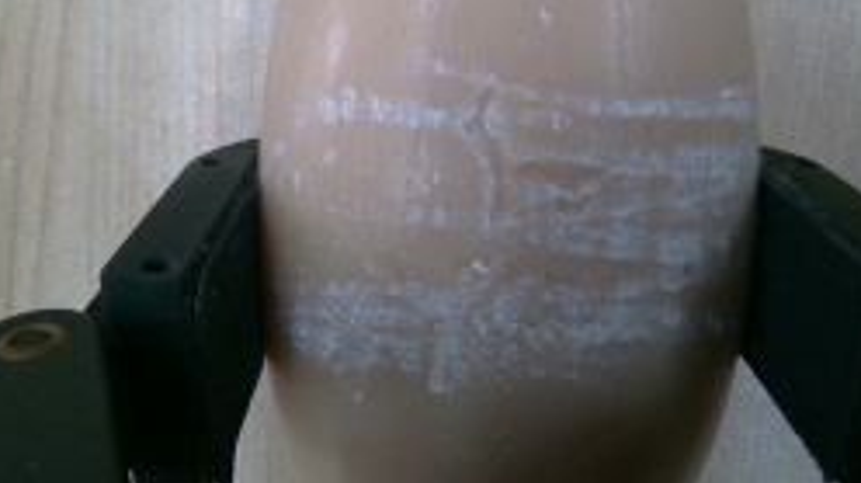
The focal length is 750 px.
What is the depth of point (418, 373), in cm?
7.8
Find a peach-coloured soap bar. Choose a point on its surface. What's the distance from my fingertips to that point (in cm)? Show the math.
Where the fingertips would meet: at (488, 227), depth ≈ 11.2 cm
Peach-coloured soap bar: at (508, 123), depth ≈ 7.3 cm
Forward = object depth − fingertip depth = 7.3 − 11.2 = -3.9 cm
Right of the fingertips ≈ -0.2 cm
Down from the fingertips ≈ -1.2 cm
Straight-line distance = √(forward² + right² + down²) = √((-3.9)² + (-0.2)² + (-1.2)²) = 4.1 cm
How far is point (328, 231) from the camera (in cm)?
7.9
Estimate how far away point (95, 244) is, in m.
0.106
